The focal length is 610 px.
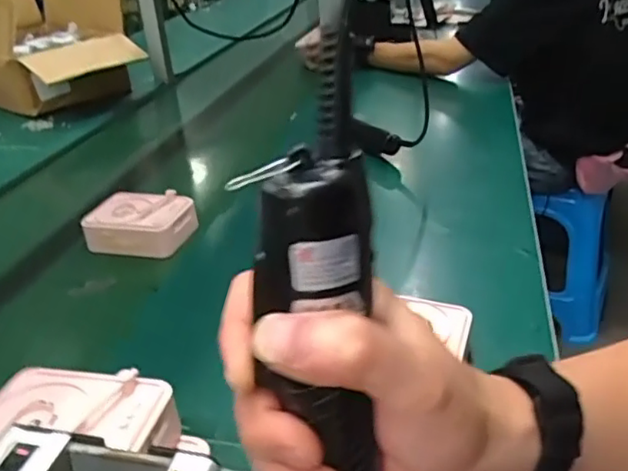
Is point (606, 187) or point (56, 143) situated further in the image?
point (606, 187)

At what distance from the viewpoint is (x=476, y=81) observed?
1390mm

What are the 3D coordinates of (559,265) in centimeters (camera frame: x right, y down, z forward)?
(84.3, 10.2, 206.5)

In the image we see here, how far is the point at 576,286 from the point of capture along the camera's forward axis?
162.6cm

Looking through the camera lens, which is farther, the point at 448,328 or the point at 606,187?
the point at 606,187

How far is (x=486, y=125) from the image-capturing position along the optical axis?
4.033 ft

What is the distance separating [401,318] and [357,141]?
80.1 centimetres

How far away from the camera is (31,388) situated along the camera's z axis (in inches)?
18.33

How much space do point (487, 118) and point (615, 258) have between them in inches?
27.90

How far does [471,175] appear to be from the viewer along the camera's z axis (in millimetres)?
990

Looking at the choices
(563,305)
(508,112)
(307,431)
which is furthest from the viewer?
(563,305)

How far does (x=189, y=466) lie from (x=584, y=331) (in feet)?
5.22

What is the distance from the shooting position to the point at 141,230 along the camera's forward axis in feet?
2.61

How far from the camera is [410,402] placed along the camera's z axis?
0.659 ft

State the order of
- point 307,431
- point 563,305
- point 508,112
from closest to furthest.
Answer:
point 307,431, point 508,112, point 563,305

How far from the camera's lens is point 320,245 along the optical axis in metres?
0.19

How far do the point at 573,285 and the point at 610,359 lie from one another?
4.652 feet

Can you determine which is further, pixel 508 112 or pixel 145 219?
pixel 508 112

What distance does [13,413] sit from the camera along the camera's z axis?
1.462 ft

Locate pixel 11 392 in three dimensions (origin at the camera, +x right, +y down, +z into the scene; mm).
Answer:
(-218, 113, 464)

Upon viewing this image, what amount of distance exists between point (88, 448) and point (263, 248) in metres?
0.21

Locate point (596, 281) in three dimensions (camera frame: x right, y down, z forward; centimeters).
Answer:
(78.2, 12.7, 166.0)

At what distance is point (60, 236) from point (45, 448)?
52.3 centimetres
